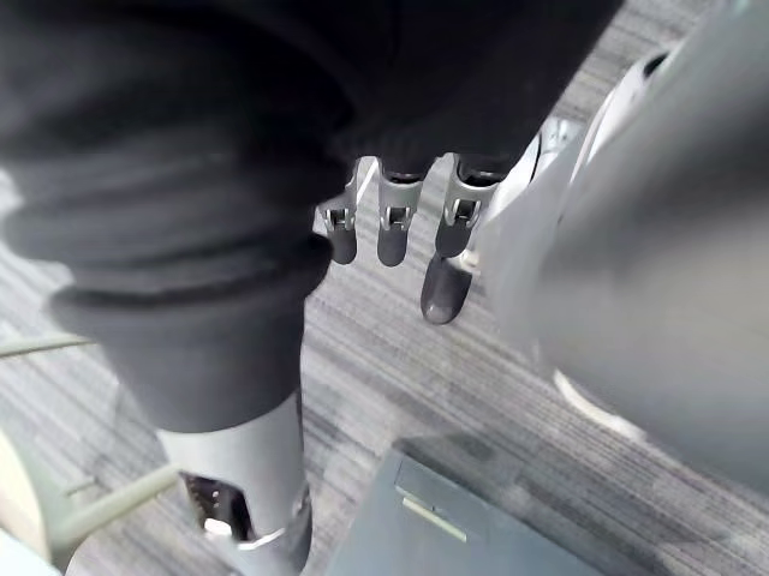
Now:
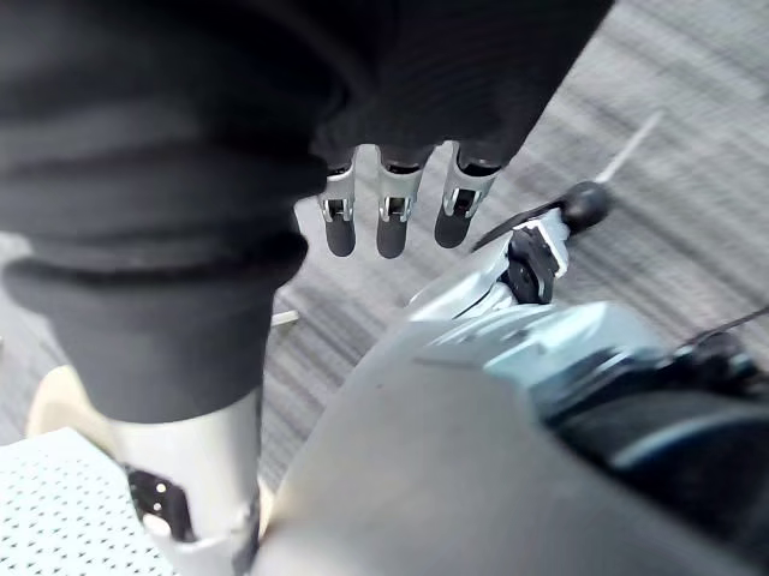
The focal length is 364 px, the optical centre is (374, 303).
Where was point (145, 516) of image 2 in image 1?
on the gripper
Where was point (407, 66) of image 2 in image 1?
on the gripper
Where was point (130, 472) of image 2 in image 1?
on the gripper
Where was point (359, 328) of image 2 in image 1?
hidden
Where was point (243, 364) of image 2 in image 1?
on the gripper
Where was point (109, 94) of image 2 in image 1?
on the gripper
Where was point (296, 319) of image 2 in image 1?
hidden
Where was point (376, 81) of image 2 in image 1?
on the gripper
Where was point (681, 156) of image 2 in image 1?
hidden
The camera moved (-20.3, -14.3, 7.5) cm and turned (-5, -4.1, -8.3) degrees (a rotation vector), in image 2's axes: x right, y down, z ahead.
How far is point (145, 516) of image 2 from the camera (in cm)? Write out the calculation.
Same point in image 1: it moves with the camera, so can't triangulate
Depth ≈ 7.0 cm
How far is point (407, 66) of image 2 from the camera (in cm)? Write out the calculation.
Same point in image 1: it moves with the camera, so can't triangulate
Depth ≈ 6.1 cm
